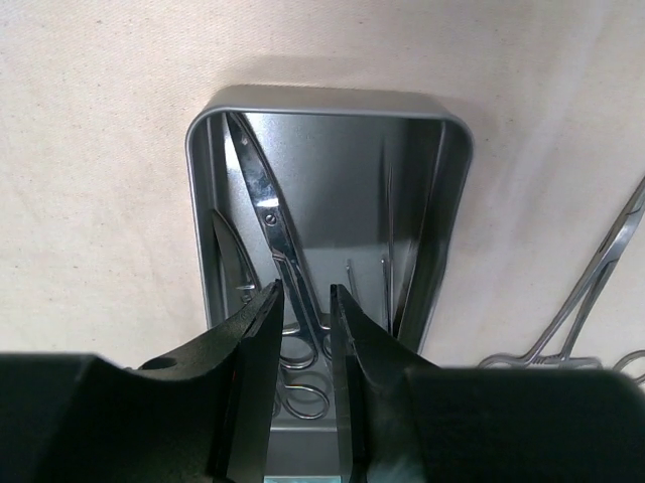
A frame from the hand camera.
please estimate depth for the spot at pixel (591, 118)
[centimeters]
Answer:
Depth: 14.3 cm.
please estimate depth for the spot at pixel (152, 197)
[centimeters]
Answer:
I'd estimate 15.4 cm.
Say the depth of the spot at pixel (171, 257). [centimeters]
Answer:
Around 16.9 cm.
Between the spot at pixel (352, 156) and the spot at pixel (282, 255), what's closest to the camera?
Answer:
That's the spot at pixel (352, 156).
